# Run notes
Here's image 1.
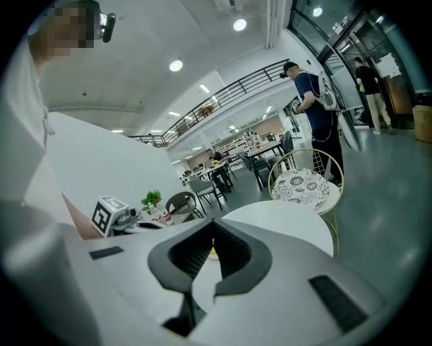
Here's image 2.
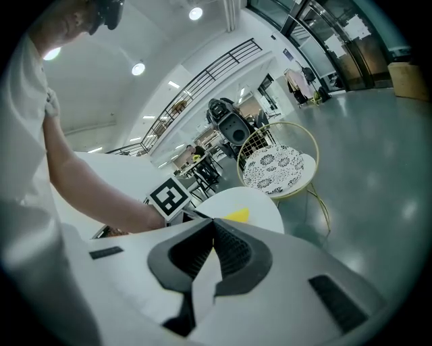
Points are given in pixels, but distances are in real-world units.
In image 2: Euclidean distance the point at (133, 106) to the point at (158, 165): 3.30 m
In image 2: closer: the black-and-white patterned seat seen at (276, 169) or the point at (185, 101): the black-and-white patterned seat seen at (276, 169)
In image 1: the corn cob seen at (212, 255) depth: 0.30 m
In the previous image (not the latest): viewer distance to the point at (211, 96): 4.26 m
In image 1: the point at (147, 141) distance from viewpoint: 5.15 m
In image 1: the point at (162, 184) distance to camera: 2.85 m
